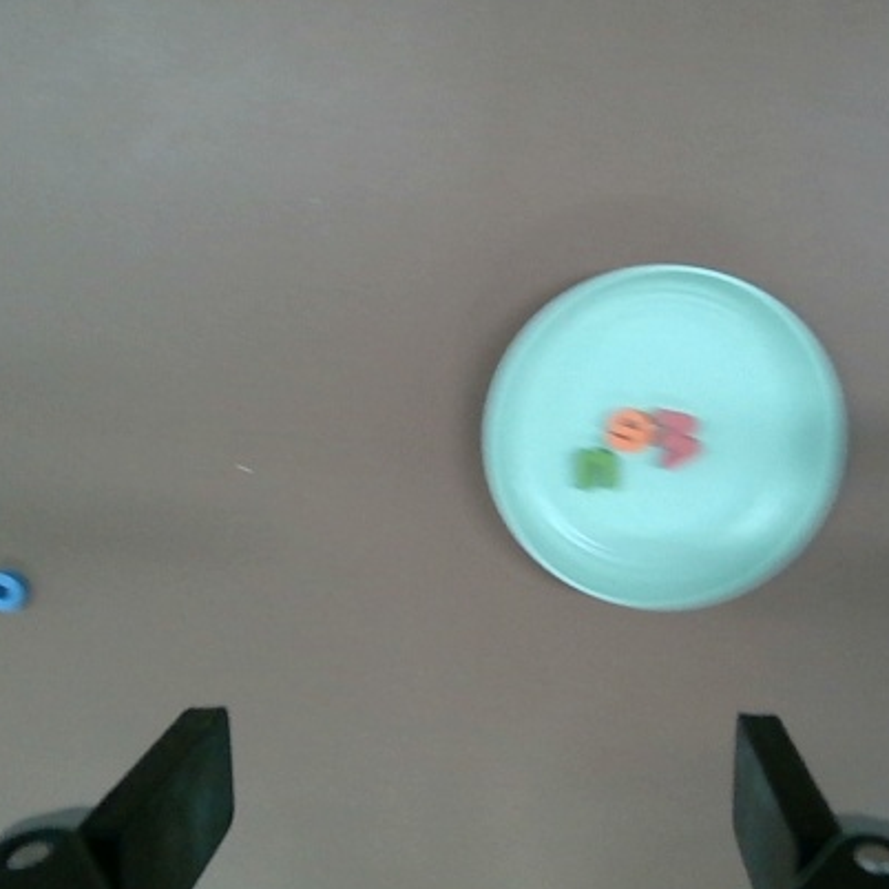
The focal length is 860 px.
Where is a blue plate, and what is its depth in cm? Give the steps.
Pixel: (666, 416)
Edge pixels: (483, 437), (843, 437)
Apparent size = 843 - 483 = 360 px
Actual size ~ 20.1 cm
Distance = focal length * actual size / apparent size = 860 * 20.1 / 360 = 48.0 cm
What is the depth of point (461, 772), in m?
0.556
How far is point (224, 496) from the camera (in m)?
0.514
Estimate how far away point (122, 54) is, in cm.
45.8
